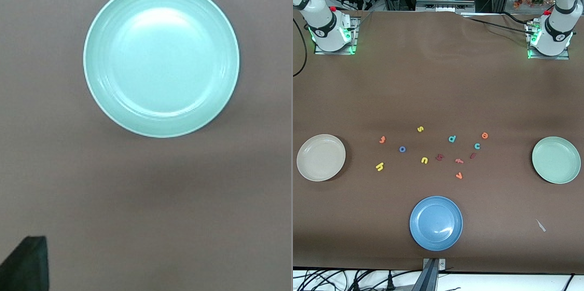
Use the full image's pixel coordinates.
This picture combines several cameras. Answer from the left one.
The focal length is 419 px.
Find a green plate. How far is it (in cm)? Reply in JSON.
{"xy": [162, 60], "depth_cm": 54.8}
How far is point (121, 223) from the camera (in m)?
0.59
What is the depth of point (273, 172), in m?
0.58
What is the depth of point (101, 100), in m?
0.54
